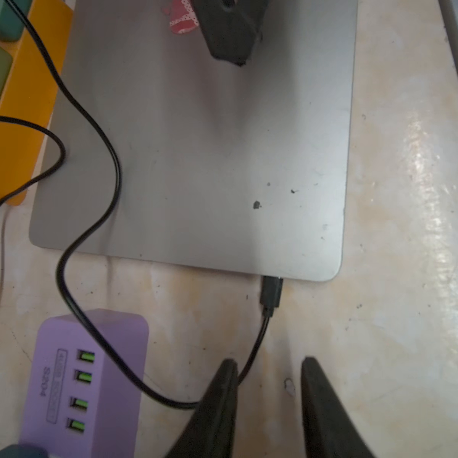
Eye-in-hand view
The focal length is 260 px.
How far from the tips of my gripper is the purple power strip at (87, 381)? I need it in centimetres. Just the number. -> 10
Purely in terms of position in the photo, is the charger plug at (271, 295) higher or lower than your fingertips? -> Higher
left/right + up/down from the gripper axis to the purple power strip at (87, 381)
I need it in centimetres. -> 9 left; 4 down
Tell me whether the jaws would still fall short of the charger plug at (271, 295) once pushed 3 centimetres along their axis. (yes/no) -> Yes
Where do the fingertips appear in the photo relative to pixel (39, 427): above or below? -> Above
